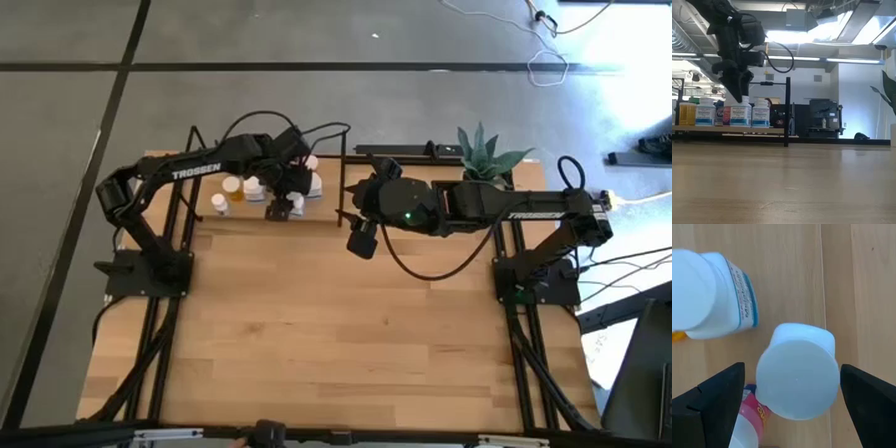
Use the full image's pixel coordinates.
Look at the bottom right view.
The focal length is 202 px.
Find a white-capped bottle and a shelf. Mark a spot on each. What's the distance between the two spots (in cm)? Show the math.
White-capped bottle: at (798, 376), depth ≈ 9.3 cm
Shelf: at (873, 299), depth ≈ 20.6 cm
Gap in the image plane ≈ 10.7 cm
Depth gap = 20.6 - 9.3 = 11.3 cm
Total distance = √(gap in the image plane² + depth gap²) = √(10.7² + 11.3²) = 15.6 cm
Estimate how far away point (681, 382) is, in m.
0.193
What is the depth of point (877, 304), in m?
0.206
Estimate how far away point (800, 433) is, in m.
0.179
